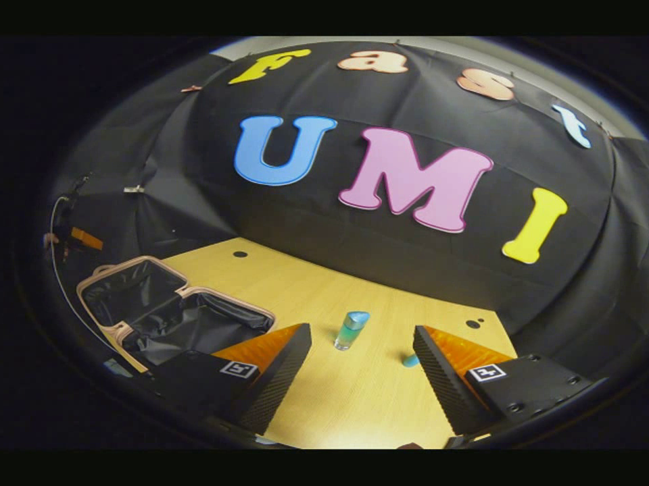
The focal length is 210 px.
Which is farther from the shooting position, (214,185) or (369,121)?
(214,185)

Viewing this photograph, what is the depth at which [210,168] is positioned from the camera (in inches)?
22.64

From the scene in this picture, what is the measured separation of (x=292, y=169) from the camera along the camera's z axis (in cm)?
58.2

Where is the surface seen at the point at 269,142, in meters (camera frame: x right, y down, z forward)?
(-0.194, -0.367, 0.558)

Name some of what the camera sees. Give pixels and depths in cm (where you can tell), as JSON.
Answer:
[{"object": "suitcase", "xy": [130, 290]}, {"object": "blue cap", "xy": [359, 318], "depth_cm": 34.1}, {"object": "table", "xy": [347, 398], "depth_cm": 24.6}]

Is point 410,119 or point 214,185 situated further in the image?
point 214,185

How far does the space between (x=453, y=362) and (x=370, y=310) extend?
508 millimetres

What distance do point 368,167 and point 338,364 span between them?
54.4 cm

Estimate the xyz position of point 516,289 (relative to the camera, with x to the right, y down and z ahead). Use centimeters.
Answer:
(69.4, 18.2, 47.1)

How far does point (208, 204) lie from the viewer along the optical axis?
658 mm

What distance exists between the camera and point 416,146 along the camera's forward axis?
1.451 ft

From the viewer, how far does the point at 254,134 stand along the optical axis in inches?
21.13

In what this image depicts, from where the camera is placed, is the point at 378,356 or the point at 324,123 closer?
the point at 378,356

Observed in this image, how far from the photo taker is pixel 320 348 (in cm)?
37.5

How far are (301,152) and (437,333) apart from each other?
1.958ft

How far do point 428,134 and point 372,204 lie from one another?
0.945ft

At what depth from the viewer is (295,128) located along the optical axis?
51.6cm

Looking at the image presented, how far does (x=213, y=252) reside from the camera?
27.34 inches
